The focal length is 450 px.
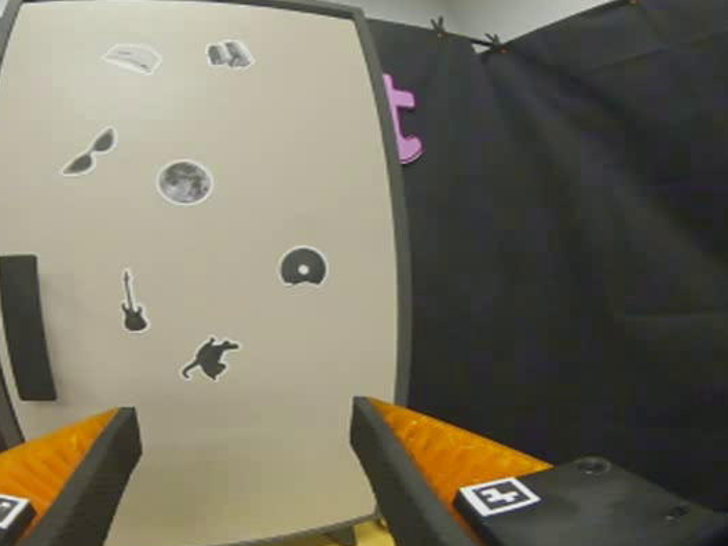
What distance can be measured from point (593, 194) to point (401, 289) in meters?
0.880

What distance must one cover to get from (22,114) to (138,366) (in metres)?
0.277

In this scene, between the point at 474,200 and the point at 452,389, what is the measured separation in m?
0.583

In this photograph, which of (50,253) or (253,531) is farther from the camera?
(253,531)

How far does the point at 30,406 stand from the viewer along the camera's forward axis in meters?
0.292

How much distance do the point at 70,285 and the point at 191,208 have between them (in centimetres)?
12.8

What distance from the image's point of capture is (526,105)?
3.917 feet

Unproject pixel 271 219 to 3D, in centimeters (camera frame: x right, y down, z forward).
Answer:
(-8.1, -5.5, 39.4)

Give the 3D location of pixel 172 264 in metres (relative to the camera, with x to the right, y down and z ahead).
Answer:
(-0.158, -0.007, 0.351)

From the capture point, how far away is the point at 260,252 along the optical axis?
15.35 inches

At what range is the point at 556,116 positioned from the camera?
3.690 feet

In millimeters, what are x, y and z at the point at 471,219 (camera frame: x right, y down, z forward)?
(299, -161, 1204)

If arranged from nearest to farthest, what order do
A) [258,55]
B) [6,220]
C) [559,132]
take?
1. [6,220]
2. [258,55]
3. [559,132]

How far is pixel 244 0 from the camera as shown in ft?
1.273

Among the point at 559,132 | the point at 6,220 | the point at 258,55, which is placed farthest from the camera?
the point at 559,132

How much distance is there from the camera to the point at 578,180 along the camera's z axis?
1103 mm

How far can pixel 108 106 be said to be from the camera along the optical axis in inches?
12.57

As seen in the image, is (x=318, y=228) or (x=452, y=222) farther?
(x=452, y=222)

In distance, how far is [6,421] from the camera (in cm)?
28.1

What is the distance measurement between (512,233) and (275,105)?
100.3 cm

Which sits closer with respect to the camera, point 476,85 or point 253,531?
point 253,531

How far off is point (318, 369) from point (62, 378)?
9.32 inches

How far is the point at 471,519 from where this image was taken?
89mm
